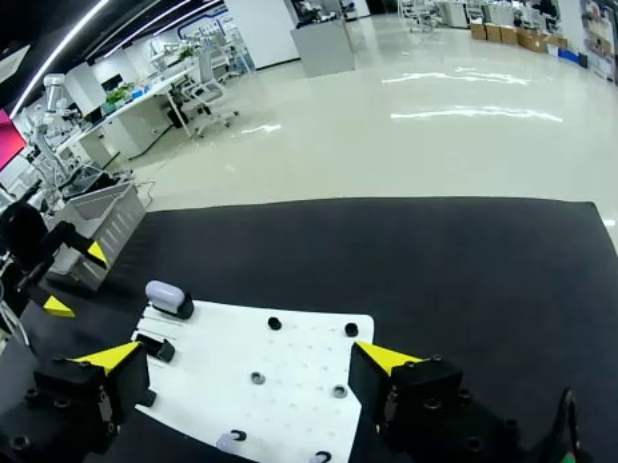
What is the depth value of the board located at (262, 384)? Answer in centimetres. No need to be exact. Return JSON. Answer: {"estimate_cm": 24}
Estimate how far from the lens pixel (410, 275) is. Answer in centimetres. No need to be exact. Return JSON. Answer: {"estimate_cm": 29}
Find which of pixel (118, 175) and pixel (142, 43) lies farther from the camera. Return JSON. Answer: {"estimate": "pixel (142, 43)"}
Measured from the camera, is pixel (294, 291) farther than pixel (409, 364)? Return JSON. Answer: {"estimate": true}
